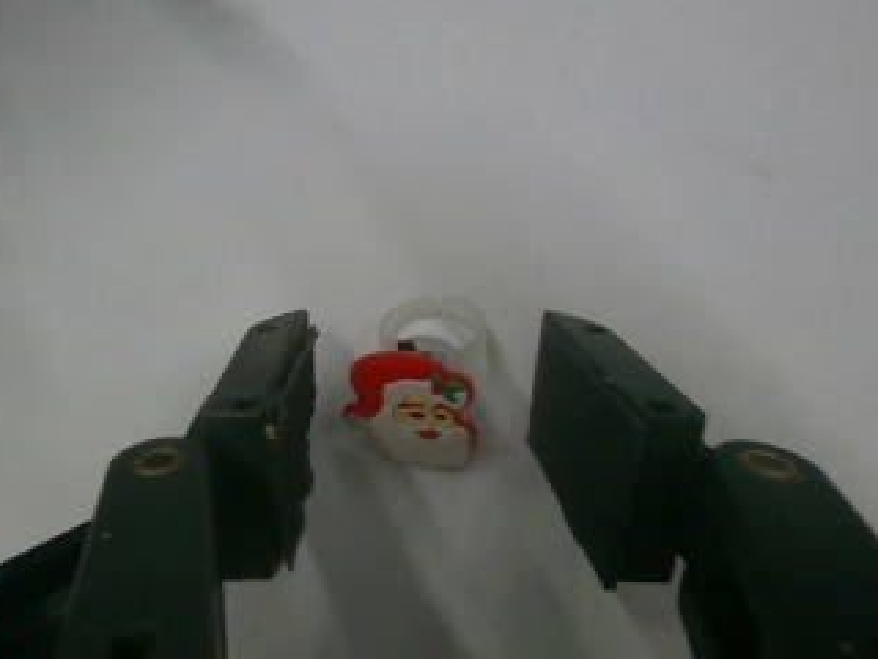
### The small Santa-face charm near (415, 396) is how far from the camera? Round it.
9 cm

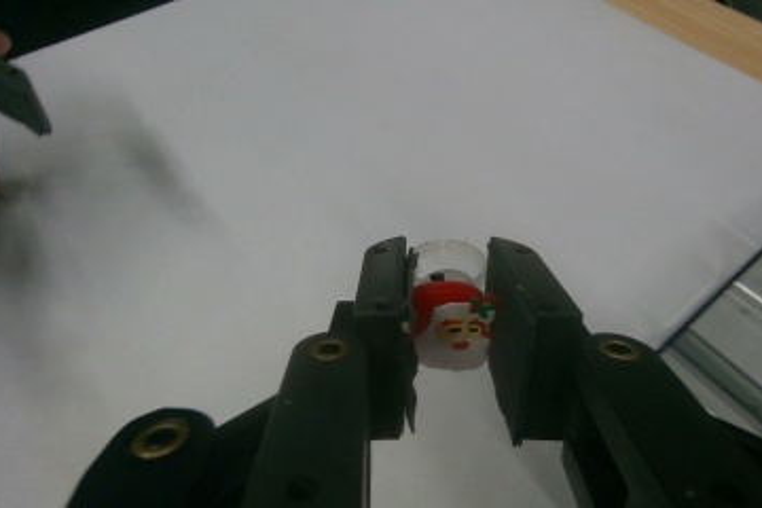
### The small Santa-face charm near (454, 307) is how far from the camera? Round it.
8 cm

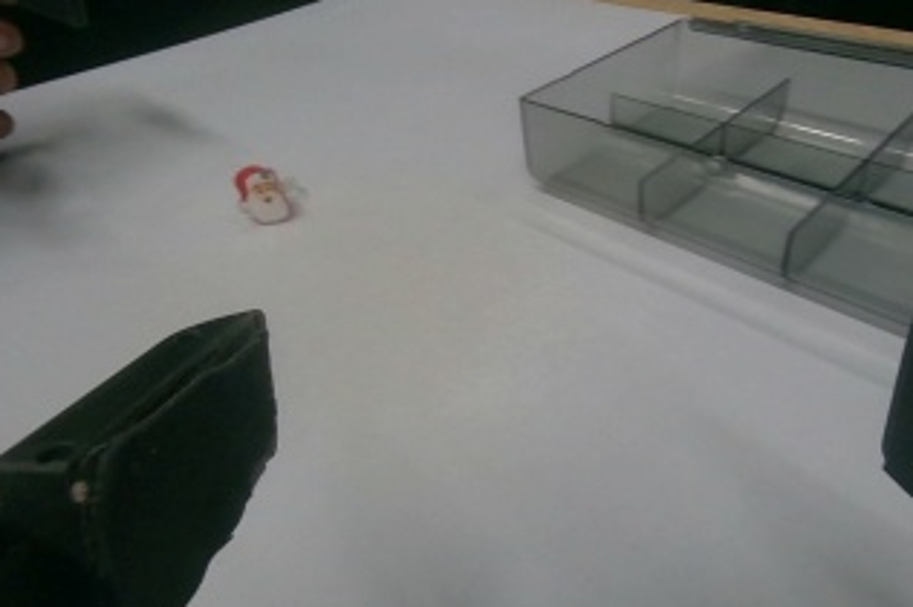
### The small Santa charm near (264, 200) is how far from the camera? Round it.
28 cm

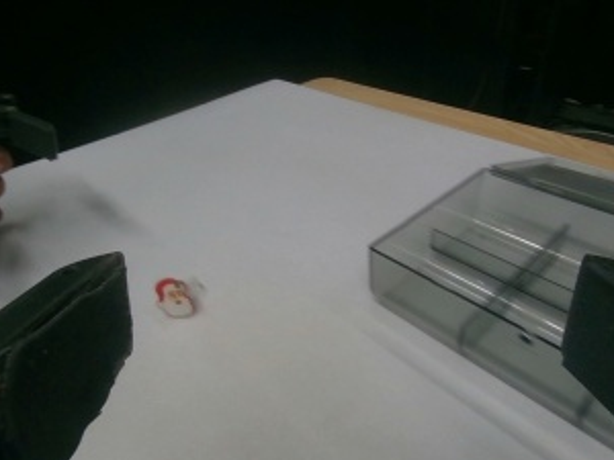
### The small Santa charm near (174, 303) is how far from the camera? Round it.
27 cm

